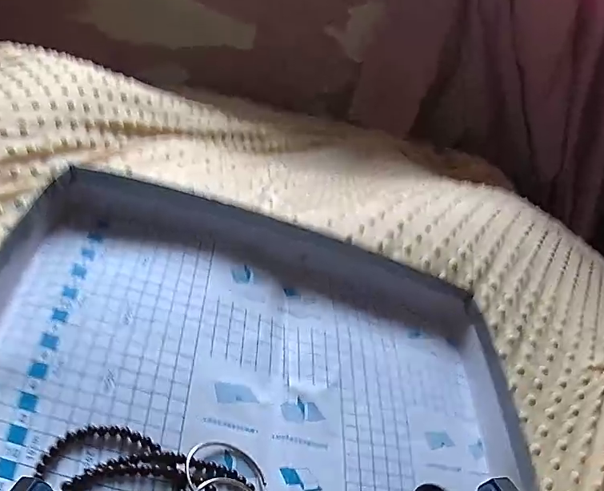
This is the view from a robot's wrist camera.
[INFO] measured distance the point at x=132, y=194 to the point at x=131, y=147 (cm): 19.5
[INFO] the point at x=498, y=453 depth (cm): 30.8
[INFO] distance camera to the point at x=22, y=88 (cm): 41.9
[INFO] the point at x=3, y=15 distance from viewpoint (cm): 88.2
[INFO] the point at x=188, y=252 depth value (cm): 34.0
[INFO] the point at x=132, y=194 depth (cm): 33.6
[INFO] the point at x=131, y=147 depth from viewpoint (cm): 50.6
